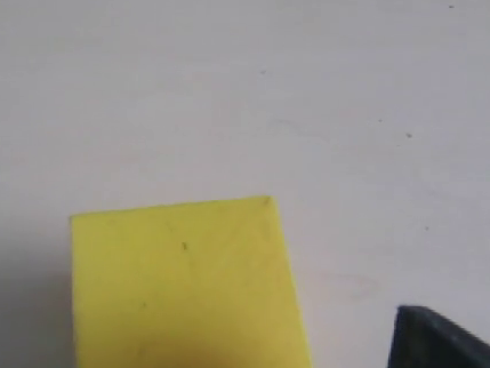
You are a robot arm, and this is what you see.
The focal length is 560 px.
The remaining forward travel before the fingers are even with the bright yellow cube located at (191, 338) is 2.2 cm.
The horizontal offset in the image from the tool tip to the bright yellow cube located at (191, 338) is 0.3 cm right.
